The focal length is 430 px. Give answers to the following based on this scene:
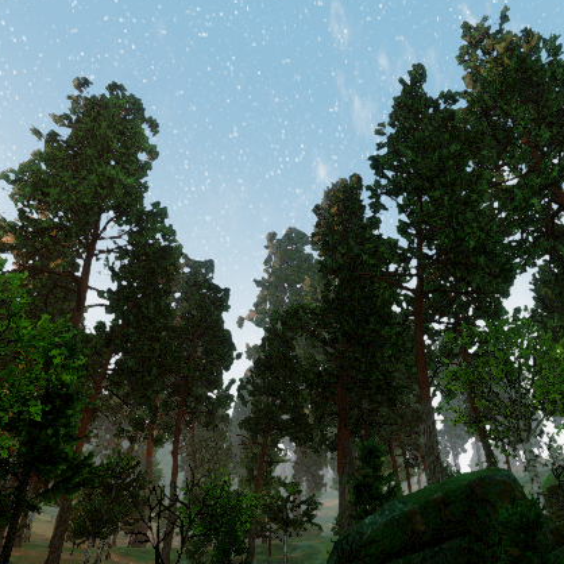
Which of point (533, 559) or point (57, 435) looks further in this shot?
point (57, 435)

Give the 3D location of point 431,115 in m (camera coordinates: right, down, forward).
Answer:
(14.93, -16.10, 44.02)

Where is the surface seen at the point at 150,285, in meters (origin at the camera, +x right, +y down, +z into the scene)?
(-13.16, 0.68, 45.54)

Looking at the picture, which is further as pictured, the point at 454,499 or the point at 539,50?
the point at 539,50

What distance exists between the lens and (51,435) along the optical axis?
58.8 ft

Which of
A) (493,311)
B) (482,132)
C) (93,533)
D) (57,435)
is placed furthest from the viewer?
(493,311)

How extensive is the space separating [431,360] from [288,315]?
14.2 meters

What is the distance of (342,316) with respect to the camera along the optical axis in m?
36.9

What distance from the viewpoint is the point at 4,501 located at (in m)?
17.2

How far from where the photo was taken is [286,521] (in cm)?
3349

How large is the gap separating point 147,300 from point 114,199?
1375 cm

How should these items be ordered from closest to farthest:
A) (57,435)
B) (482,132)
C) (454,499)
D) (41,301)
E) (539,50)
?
(454,499) < (57,435) < (482,132) < (539,50) < (41,301)

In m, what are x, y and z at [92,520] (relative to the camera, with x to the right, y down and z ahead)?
(-14.06, 17.91, 31.41)

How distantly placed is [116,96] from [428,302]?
149ft

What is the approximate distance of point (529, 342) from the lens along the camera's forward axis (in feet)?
98.7

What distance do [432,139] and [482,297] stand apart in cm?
1764

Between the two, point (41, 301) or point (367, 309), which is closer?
point (367, 309)

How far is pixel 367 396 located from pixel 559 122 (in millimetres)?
33660

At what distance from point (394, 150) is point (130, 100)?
36686mm

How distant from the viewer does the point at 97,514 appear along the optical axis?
105ft

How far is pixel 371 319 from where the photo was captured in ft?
115

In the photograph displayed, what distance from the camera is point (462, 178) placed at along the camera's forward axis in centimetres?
3506

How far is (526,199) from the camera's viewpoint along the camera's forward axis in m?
33.9
